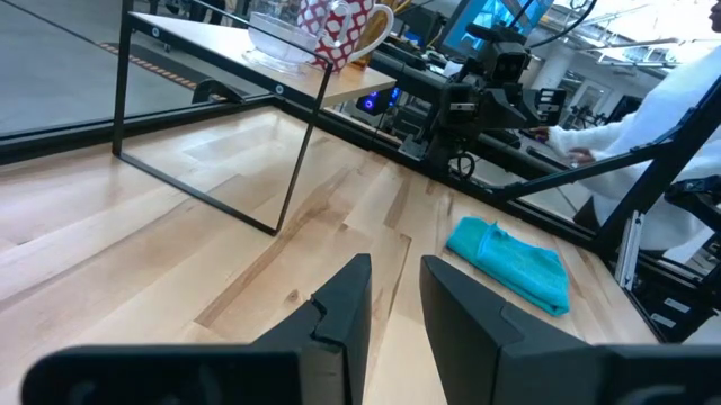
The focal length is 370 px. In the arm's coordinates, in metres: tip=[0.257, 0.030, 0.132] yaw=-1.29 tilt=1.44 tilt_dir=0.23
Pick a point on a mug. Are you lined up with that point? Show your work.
Mug: pixel (344, 28)
Spot straight below the gripper: below the picture
Error right in the picture ≈ -0.052 m
Error up in the picture ≈ 0.404 m
Picture right, in the arm's axes = (cos(yaw), sin(yaw)) = (cos(-1.29), sin(-1.29)) = (0.277, -0.961)
Picture up, in the arm's axes = (-sin(yaw), cos(yaw)) = (0.961, 0.277)
Move = error right × picture right + error up × picture up = -0.052 × (0.277, -0.961) + 0.404 × (0.961, 0.277) = (0.374, 0.162) m
New position = tip + move = (0.257, 0.030) + (0.374, 0.162) = (0.631, 0.192) m
Length of the move = √(0.374² + 0.162²) = 0.408 m
Lined up (within 0.02 m)? 0.408 ≥ 0.02, so no
